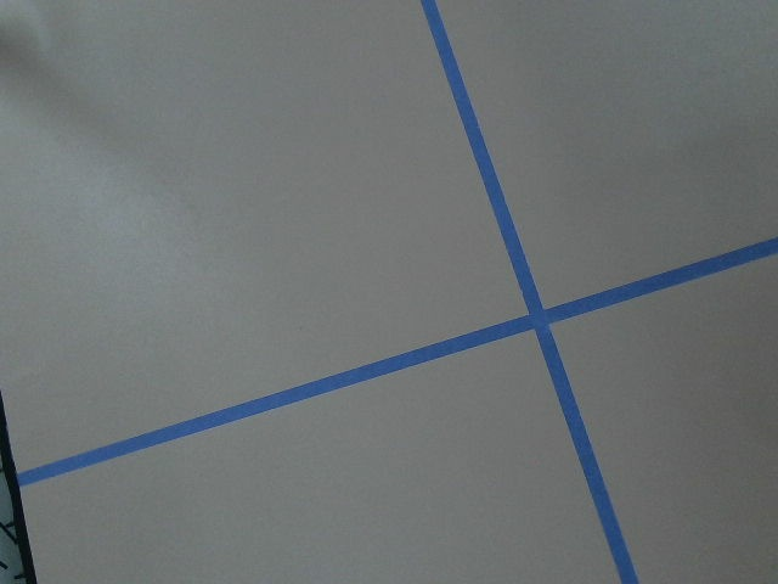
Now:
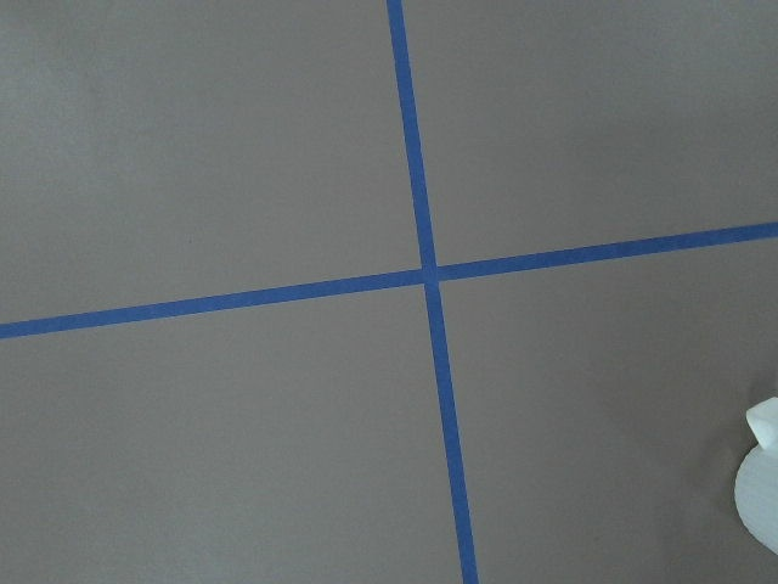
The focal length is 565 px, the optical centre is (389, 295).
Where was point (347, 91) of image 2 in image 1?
[423, 161]
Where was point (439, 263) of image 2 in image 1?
[545, 306]
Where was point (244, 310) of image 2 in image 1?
[362, 385]
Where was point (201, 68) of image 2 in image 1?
[285, 167]
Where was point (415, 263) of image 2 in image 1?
[521, 310]
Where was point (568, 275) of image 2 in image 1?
[680, 295]
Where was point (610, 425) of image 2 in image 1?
[762, 442]
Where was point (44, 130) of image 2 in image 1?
[152, 250]
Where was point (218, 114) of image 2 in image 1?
[307, 206]
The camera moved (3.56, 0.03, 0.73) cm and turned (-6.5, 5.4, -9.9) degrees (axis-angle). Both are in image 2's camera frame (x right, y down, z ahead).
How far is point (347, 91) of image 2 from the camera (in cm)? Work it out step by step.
Same point in image 1: (423, 161)
Lens distortion: small
Without the rotation = (423, 161) rotated by (6.5, -5.4, 9.9) degrees = (399, 96)
Shift in x = 399 − 347 = 52 px
Pixels from centre = 399 − 389 = 10 px
Depth = (focal length × move right − pixels from centre × move ahead) ÷ shift = (565 × 3.56 − 10 × 0.73) ÷ 52 = (2011.4 − 7.3) ÷ 52 = 2004.1 ÷ 52 = 38.5 cm
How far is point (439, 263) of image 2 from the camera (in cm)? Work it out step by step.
Same point in image 1: (545, 306)
Lens distortion: small
Without the rotation = (545, 306) rotated by (6.5, -5.4, 9.9) degrees = (491, 264)
Shift in x = 491 − 439 = 52 px
Pixels from centre = 491 − 389 = 102 px
Depth = (focal length × move right − pixels from centre × move ahead) ÷ shift = (565 × 3.56 − 102 × 0.73) ÷ 52 = (2011.4 − 74.46) ÷ 52 = 1936.94 ÷ 52 = 37.2 cm
